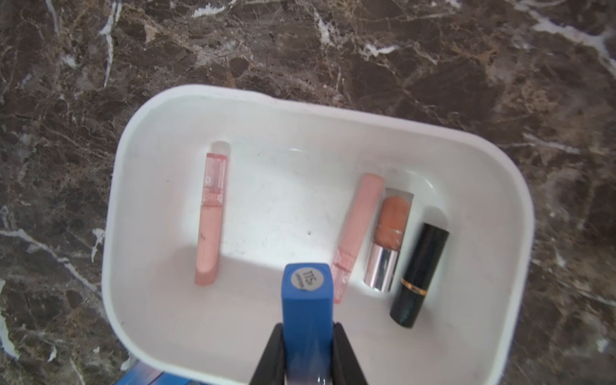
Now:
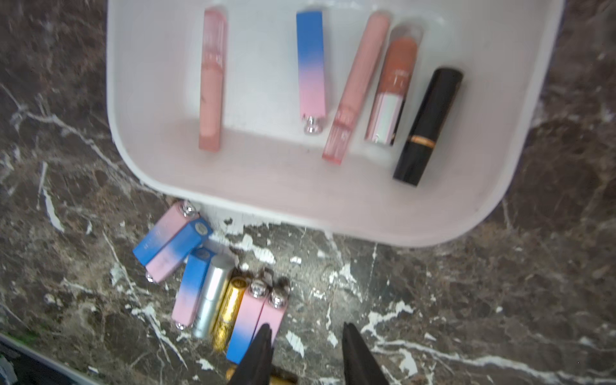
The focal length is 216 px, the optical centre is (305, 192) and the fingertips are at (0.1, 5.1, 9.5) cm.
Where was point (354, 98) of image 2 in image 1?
[352, 246]
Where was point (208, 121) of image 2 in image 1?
[206, 257]
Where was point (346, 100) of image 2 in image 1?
[344, 247]
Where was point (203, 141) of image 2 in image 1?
[199, 276]
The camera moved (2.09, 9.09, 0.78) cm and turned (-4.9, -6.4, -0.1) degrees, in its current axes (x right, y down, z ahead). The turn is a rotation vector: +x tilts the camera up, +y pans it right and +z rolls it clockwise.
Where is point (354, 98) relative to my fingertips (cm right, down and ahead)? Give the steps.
In image 1: (352, 246)
Lens distortion: small, but non-square pixels can throw off triangulation
Depth ≈ 16.2 cm
Right of the camera ≈ 3.7 cm
Down from the camera ≈ -6.6 cm
Offset = (right, down, depth) − fingertips = (3.7, -6.6, 16.2) − (0.1, 5.1, 9.5) = (3.6, -11.7, 6.7) cm
Between the fingers? no
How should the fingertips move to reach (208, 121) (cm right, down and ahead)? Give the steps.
In image 1: (206, 257)
Lens distortion: small, but non-square pixels can throw off triangulation
Depth ≈ 18.6 cm
Right of the camera ≈ -8.4 cm
Down from the camera ≈ -5.7 cm
Offset = (right, down, depth) − fingertips = (-8.4, -5.7, 18.6) − (0.1, 5.1, 9.5) = (-8.5, -10.8, 9.1) cm
Between the fingers? no
